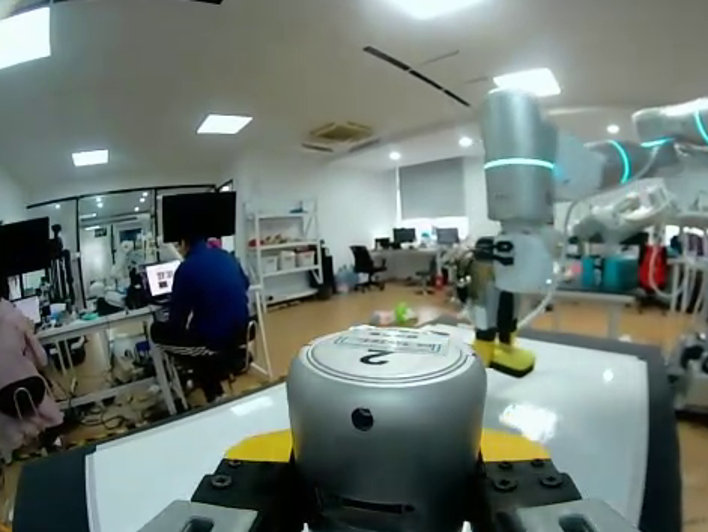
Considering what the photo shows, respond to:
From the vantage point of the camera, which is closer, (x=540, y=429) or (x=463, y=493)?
(x=463, y=493)

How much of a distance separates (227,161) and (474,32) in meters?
4.544

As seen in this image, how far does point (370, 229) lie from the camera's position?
6219 mm

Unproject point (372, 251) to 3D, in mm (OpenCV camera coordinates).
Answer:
(340, -272, 6063)

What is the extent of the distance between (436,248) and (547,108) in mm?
3086

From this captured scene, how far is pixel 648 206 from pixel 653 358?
41.02 inches

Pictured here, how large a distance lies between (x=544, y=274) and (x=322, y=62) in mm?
2841

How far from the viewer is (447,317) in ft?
3.119

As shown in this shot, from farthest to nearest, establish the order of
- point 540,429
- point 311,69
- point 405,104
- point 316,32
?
point 405,104 → point 311,69 → point 316,32 → point 540,429

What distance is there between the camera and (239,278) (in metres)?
1.690

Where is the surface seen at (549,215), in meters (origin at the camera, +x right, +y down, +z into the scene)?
(0.251, -0.071, 0.355)

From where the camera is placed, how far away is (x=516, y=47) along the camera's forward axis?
1971 mm

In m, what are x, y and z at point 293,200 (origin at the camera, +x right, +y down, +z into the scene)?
(-1.046, -1.130, 5.361)

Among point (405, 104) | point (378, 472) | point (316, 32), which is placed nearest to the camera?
point (378, 472)

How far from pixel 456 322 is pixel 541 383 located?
1.378ft

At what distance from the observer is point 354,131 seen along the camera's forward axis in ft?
14.386

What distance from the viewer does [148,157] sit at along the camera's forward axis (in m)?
4.050

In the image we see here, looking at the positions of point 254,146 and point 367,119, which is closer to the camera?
point 367,119

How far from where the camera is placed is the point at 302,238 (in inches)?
213.94

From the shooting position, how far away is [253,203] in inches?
196.29

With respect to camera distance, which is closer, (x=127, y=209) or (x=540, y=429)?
(x=540, y=429)

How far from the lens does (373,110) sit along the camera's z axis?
3656mm
